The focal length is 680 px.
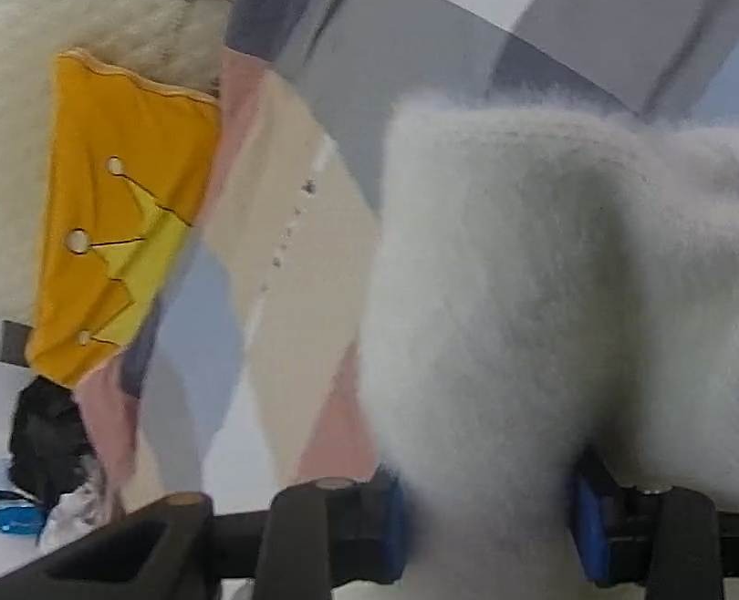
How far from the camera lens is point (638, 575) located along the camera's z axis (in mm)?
88

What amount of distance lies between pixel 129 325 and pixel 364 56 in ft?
2.383

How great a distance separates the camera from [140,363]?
1.022 metres

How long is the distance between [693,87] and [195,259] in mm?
756

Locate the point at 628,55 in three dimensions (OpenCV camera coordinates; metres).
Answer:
(0.125, -0.124, 0.303)

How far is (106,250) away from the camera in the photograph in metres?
1.117

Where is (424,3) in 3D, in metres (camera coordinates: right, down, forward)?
(0.039, -0.250, 0.530)

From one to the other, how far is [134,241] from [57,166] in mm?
203

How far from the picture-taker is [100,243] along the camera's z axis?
1.116m

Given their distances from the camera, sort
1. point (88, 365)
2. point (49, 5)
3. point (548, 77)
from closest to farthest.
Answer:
point (548, 77) → point (49, 5) → point (88, 365)

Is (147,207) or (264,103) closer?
(264,103)

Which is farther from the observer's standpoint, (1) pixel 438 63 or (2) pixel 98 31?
(2) pixel 98 31

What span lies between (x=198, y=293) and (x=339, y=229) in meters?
0.393

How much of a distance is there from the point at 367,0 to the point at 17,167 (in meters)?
0.852

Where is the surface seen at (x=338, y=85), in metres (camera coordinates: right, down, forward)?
(-0.036, -0.211, 0.644)

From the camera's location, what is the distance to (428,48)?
499 mm

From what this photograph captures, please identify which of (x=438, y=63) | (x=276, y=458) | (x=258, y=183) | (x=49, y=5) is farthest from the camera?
(x=49, y=5)

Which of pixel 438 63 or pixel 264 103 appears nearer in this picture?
pixel 438 63

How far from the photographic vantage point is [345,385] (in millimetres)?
483

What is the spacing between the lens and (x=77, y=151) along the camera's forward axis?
1059 mm

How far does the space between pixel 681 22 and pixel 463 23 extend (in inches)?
8.44

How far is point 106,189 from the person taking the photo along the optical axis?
3.532 feet

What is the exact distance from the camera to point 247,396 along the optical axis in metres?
0.658
